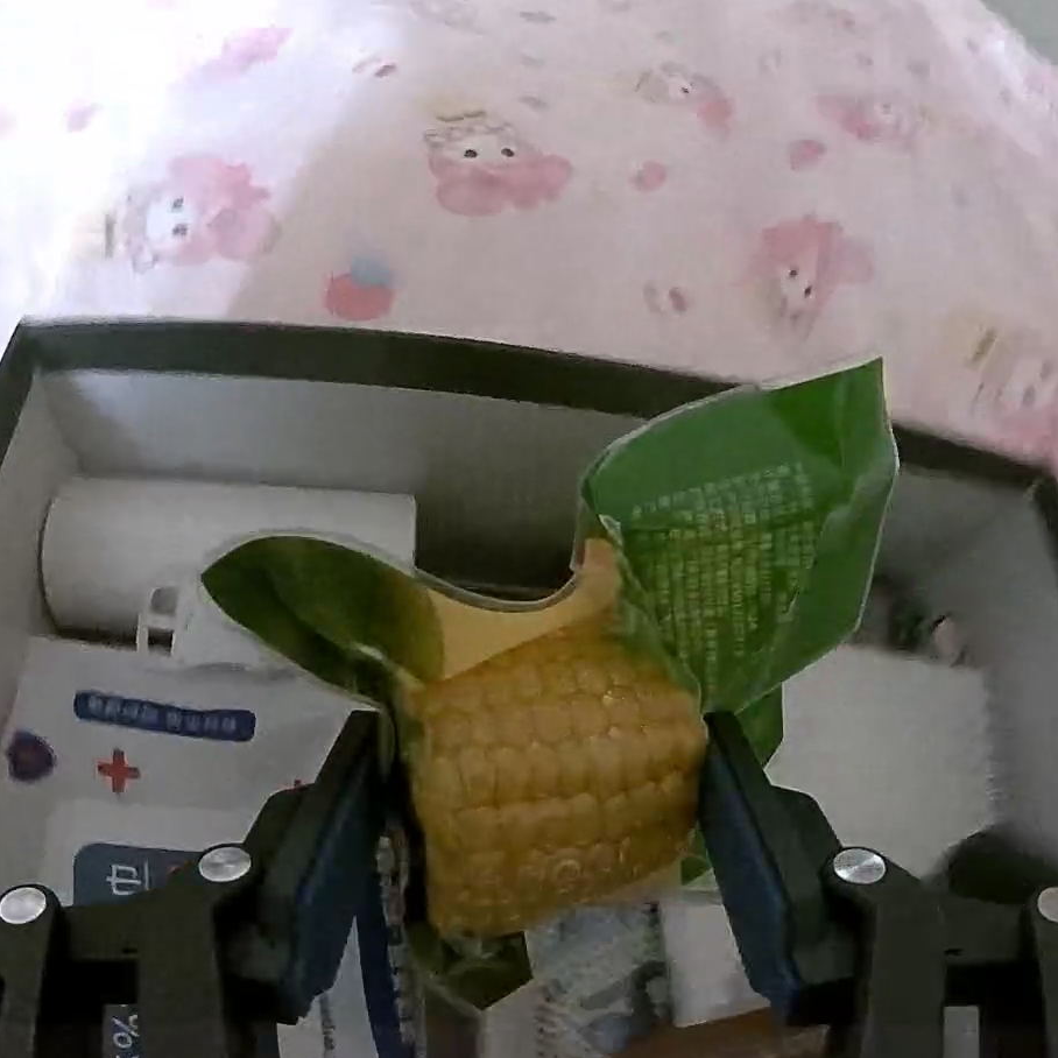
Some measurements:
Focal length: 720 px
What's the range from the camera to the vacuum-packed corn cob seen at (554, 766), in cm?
~10.3 centimetres
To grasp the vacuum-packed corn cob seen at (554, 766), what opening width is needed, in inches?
~1.9 inches
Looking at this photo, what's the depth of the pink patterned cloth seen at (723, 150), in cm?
~38.6 centimetres
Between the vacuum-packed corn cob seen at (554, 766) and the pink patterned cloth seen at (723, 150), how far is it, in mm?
~414 millimetres
